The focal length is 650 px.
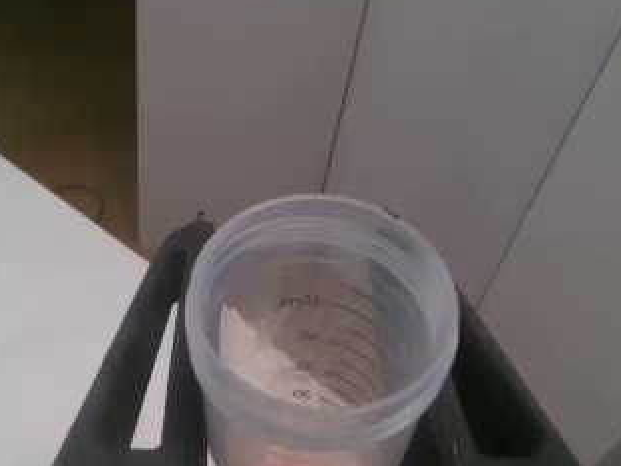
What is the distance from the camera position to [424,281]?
9.7cm

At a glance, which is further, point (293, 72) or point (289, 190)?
point (289, 190)

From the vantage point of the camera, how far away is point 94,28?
235.0 cm

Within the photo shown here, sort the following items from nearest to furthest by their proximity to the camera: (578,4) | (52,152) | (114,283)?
(114,283), (578,4), (52,152)

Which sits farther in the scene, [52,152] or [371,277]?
[52,152]

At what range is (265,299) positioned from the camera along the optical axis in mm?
111

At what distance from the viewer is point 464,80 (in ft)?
3.63

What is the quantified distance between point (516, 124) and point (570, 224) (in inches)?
7.21

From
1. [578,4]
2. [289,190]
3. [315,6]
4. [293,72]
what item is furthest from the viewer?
[289,190]

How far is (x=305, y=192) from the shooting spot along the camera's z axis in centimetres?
142.0

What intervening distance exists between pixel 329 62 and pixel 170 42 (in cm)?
29.5

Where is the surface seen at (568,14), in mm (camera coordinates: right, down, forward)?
(358, -304, 970)

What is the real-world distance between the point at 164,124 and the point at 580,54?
29.17 inches

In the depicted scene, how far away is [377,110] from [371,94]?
31mm

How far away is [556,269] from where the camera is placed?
3.432ft

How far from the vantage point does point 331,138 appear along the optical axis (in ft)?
4.40

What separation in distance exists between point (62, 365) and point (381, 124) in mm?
948

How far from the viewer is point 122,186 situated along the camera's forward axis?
1.73 meters

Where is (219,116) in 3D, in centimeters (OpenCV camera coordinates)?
(-18.2, -22.9, 128.6)

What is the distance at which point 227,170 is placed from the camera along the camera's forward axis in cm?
136.6

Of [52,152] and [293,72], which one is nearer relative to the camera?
[293,72]

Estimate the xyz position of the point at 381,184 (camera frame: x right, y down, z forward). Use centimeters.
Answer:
(13.5, -9.4, 130.3)

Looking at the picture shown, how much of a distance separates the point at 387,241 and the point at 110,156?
1823 millimetres
